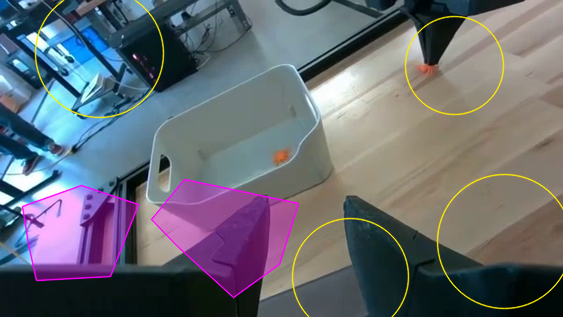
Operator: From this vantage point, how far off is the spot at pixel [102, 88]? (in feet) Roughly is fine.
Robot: Approx. 10 feet
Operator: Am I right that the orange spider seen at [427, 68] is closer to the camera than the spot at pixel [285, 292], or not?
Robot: No
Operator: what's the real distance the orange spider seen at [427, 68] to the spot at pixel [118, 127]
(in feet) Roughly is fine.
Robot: Approx. 9 feet
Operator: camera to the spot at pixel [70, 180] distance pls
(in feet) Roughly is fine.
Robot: Approx. 8 feet
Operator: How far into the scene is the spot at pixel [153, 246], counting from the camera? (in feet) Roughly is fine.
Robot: Approx. 1 foot
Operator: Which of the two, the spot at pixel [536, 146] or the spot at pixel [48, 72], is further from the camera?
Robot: The spot at pixel [48, 72]
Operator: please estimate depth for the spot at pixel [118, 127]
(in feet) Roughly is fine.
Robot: Approx. 9 feet
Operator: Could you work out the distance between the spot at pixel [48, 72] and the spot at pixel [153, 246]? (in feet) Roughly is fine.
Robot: Approx. 13 feet
